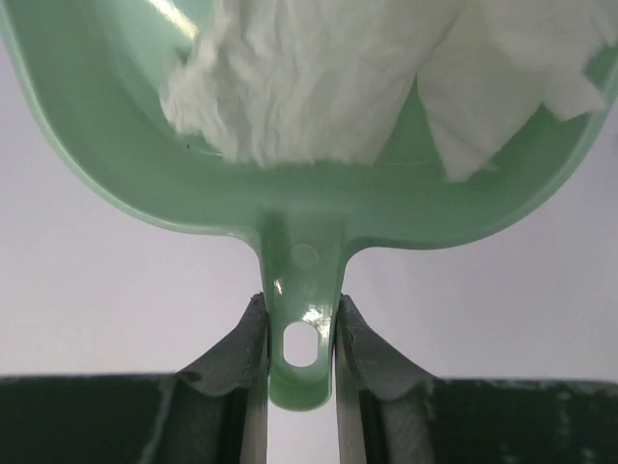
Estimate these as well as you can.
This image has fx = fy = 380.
How far away from the viewer does point x=166, y=50 sit?
0.106 m
Which one's further back, point x=436, y=354 or point x=291, y=383?
Point x=436, y=354
what is distance of point x=562, y=331 to the camera
0.359 m
How far into the scene is point x=388, y=85, counting from the camera?
0.108 m
Could you estimate how far point x=379, y=55 is from the camera?
0.104 m
please estimate depth for point x=194, y=170
0.115 m
